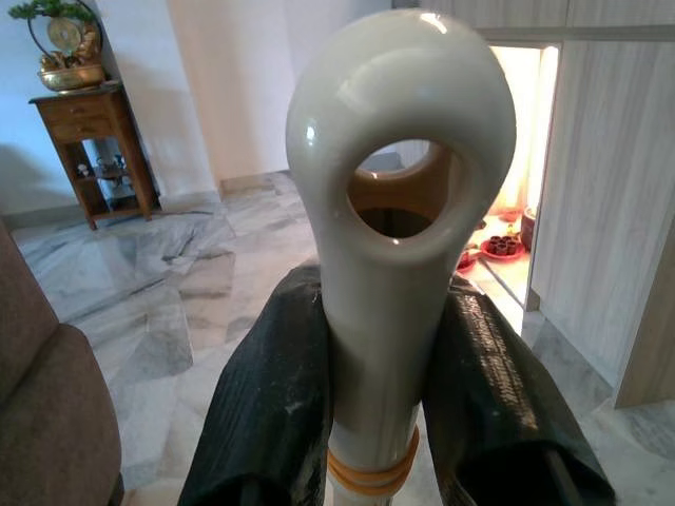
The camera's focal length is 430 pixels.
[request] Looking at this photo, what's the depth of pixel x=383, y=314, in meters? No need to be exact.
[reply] about 0.07 m
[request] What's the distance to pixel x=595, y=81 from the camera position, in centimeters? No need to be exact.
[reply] about 86 cm
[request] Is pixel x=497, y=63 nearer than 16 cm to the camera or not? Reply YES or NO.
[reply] YES
